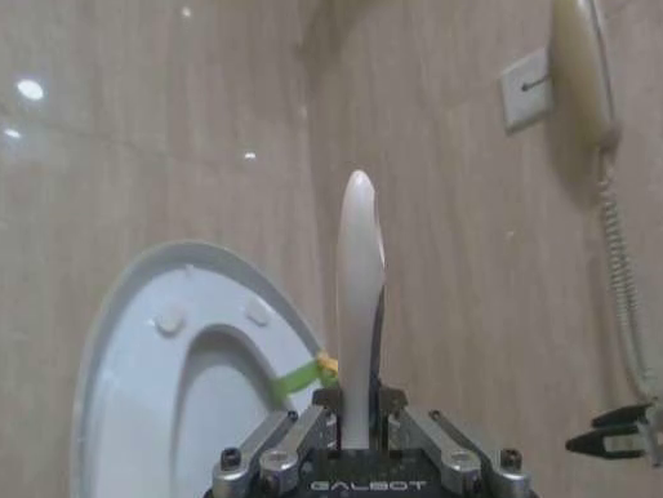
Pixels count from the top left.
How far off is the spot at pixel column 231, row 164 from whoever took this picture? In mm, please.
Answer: 1020 mm
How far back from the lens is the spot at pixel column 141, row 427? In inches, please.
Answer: 18.4 in
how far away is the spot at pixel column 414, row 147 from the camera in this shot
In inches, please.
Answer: 37.5 in
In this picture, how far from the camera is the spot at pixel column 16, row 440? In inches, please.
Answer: 25.1 in
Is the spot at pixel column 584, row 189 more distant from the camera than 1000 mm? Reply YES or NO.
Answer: NO
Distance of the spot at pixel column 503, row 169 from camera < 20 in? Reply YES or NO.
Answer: NO
